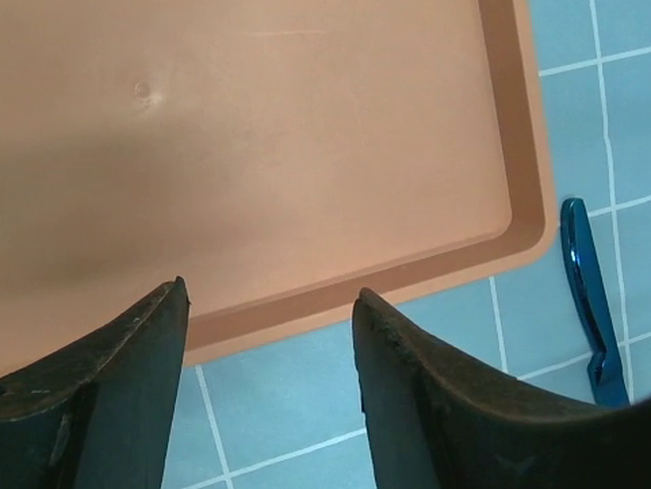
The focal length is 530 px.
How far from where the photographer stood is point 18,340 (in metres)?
0.22

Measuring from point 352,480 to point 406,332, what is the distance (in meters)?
0.21

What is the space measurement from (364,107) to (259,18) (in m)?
0.06

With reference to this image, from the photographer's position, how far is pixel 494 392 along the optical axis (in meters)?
0.08

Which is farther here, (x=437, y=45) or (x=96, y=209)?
(x=437, y=45)

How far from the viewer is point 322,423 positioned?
0.28 meters

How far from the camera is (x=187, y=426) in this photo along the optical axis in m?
0.26

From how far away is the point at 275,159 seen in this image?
235 mm

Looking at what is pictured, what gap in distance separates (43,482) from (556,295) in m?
0.30

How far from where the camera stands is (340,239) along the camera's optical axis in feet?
0.82

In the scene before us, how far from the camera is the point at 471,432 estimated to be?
0.211ft

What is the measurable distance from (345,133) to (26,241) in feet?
0.48

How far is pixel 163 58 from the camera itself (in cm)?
21.4

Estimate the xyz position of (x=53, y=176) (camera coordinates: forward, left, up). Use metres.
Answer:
(0.209, 0.113, 0.028)

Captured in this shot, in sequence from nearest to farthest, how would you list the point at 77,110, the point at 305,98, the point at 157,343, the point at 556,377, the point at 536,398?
the point at 536,398 → the point at 157,343 → the point at 77,110 → the point at 305,98 → the point at 556,377

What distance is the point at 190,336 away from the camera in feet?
0.75

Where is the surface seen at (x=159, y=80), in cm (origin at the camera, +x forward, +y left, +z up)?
(21.5, 7.0, 6.9)

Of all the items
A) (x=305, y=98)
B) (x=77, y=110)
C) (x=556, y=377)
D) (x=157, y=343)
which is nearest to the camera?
(x=157, y=343)

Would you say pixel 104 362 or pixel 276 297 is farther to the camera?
pixel 276 297

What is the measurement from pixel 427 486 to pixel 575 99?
0.879 ft

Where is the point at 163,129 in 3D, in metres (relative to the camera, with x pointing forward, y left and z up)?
(0.219, 0.069, 0.049)

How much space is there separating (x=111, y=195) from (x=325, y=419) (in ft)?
0.52
